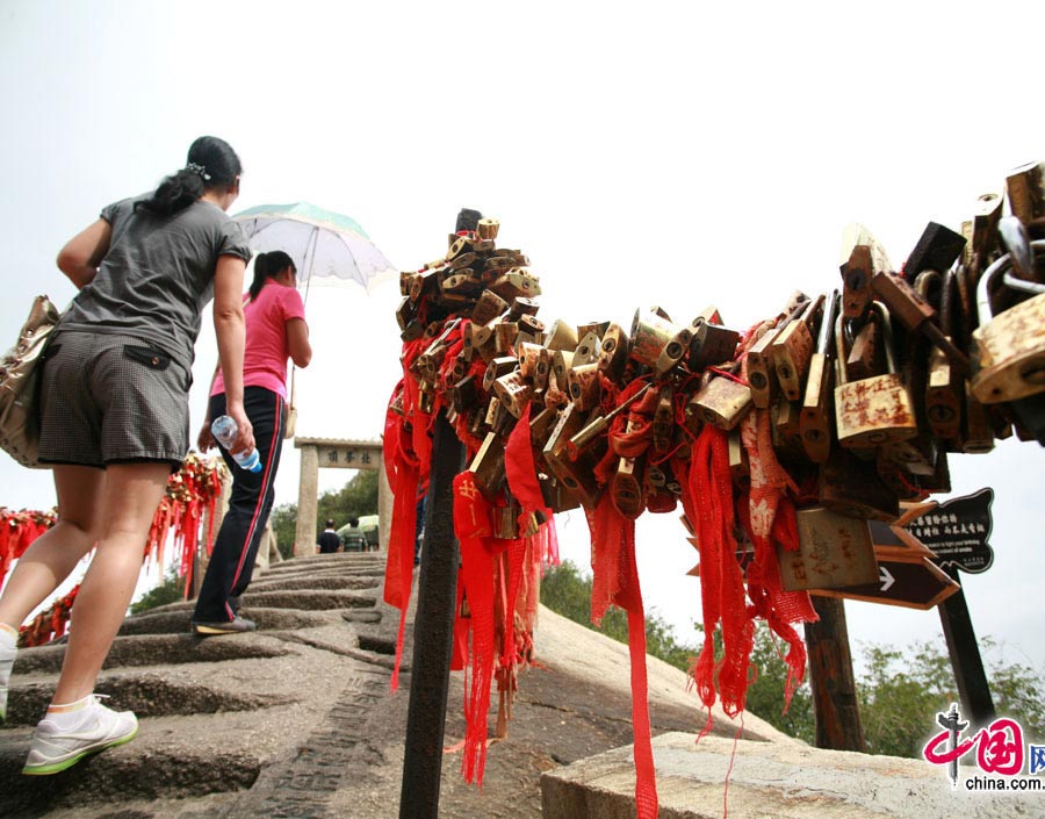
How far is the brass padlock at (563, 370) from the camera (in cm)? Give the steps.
Edge pixels: (563, 349), (559, 392)
Physical size ≈ 8.5 cm
Size in the image = √((563 - 559)² + (392 - 349)²) = 43 px
Focal length ≈ 660 px
Distance = focal length · physical size / size in the image = 660 · 8.5 / 43 = 130.5 cm
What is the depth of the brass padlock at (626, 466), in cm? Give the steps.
Edge pixels: (627, 420), (628, 519)
Physical size ≈ 17.4 cm
Size in the image = √((628 - 627)² + (519 - 420)²) = 99 px
Distance = focal length · physical size / size in the image = 660 · 17.4 / 99 = 116.0 cm
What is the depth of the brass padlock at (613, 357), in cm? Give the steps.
Edge pixels: (617, 323), (610, 381)
Physical size ≈ 10.6 cm
Size in the image = √((617 - 610)² + (381 - 323)²) = 58 px
Distance = focal length · physical size / size in the image = 660 · 10.6 / 58 = 120.6 cm
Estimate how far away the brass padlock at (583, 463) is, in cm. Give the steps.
Edge pixels: (556, 421), (595, 504)
Physical size ≈ 17.1 cm
Size in the image = √((595 - 556)² + (504 - 421)²) = 92 px
Distance = focal length · physical size / size in the image = 660 · 17.1 / 92 = 122.7 cm
